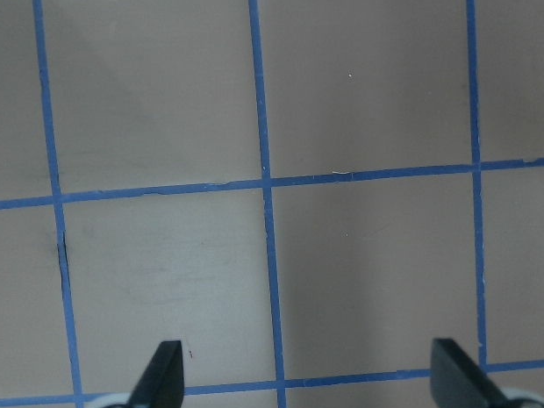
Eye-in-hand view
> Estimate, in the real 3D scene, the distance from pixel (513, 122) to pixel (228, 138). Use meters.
Approximately 0.323 meters
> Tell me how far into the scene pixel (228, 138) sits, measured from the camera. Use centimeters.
Approximately 45.9 centimeters
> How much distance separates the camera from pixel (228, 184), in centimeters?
Approximately 46.2 centimeters
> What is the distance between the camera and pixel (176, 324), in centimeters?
Approximately 47.4 centimeters
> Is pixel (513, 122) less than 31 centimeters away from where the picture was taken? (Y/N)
N
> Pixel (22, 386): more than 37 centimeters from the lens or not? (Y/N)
Y
